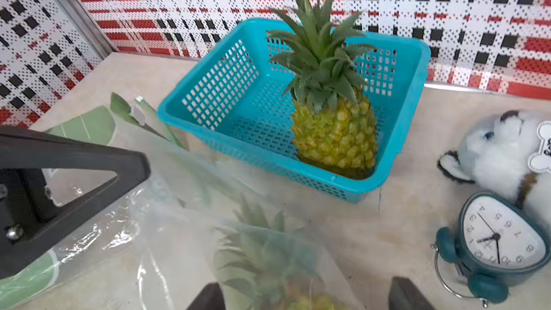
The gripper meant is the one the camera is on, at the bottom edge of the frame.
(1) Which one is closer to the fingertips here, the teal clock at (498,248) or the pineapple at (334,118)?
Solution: the pineapple
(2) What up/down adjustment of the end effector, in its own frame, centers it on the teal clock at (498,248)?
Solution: 0.142 m down
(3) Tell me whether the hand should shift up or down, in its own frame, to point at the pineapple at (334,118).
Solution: down
